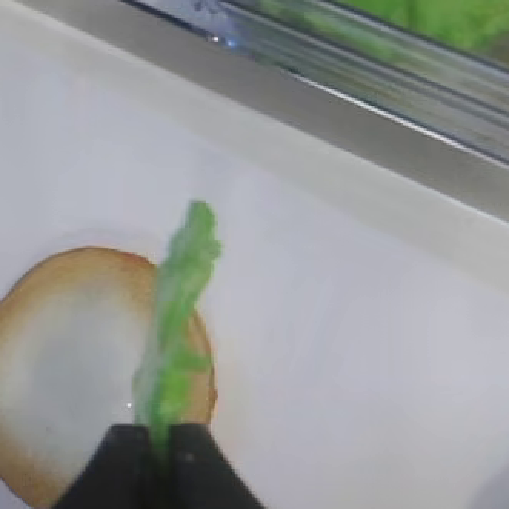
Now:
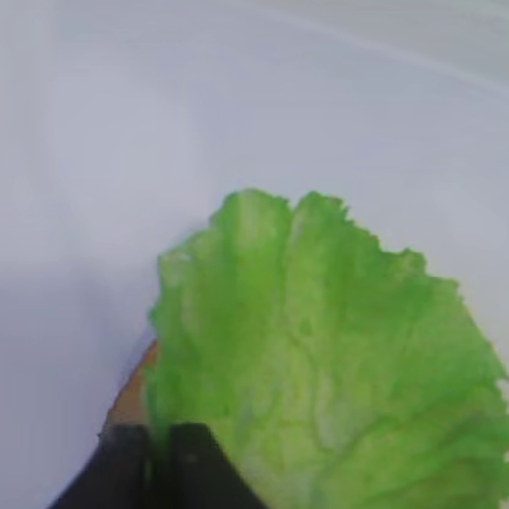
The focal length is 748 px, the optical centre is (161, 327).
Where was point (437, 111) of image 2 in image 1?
[203, 173]
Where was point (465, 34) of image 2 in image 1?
[222, 129]
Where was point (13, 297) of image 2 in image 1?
out of view
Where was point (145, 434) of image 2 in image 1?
on the gripper
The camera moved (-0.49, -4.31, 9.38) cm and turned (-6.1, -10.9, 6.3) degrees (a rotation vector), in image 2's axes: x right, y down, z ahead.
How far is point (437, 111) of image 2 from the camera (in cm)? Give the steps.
Same point in image 1: (203, 173)
Lens distortion: small
Corrected for the turn = (203, 173) rotated by (6.1, 10.9, -6.3) degrees = (329, 70)
Shift in x = 329 − 437 = -108 px
Pixels from centre = 329 − 161 = 168 px
Depth = (focal length × move right − pixels from centre × move ahead) / shift = (748 × (-0.49) − 168 × 9.38) / (-108) = (-366.52 − 1575.84) / (-108) = -1942.36 / (-108) = 18.0 cm
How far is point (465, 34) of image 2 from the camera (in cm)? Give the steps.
Same point in image 1: (222, 129)
Lens distortion: small
Corrected for the turn = (222, 129) rotated by (6.1, 10.9, -6.3) degrees = (345, 19)
Shift in x = 345 − 465 = -120 px
Pixels from centre = 345 − 161 = 184 px
Depth = (focal length × move right − pixels from centre × move ahead) / shift = (748 × (-0.49) − 184 × 9.38) / (-120) = (-366.52 − 1725.92) / (-120) = -2092.44 / (-120) = 17.4 cm
